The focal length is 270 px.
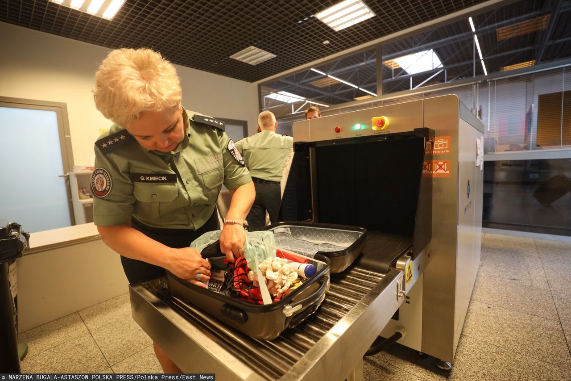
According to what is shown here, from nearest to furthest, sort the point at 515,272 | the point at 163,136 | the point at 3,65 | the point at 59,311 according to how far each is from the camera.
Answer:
1. the point at 163,136
2. the point at 59,311
3. the point at 515,272
4. the point at 3,65

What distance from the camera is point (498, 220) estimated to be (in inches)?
142

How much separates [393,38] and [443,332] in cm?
387

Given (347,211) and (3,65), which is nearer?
(347,211)

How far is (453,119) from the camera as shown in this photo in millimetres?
1093

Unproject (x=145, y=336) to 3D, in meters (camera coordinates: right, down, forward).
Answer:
(-0.91, 0.95, 1.78)

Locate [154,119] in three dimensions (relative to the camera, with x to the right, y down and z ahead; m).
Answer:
(-0.32, -0.18, 0.68)

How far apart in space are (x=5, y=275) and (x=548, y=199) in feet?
16.1

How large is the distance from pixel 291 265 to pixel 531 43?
413 centimetres

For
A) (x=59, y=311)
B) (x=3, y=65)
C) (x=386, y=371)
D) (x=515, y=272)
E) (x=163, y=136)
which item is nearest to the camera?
(x=163, y=136)

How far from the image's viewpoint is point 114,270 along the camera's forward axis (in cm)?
228

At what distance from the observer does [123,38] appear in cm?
369

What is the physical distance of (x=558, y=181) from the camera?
3.19 m

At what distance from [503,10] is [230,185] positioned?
3.90m

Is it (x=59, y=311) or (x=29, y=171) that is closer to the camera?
(x=59, y=311)

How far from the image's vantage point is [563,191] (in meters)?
3.18

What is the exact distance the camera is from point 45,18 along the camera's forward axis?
10.0ft

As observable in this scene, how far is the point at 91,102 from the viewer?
376 centimetres

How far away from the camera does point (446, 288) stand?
1.24 m

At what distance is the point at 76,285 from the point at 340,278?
86.5 inches

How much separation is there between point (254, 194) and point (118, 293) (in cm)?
199

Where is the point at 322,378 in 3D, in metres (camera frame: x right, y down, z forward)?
(0.07, 0.34, 0.50)

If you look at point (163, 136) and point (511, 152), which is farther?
point (511, 152)
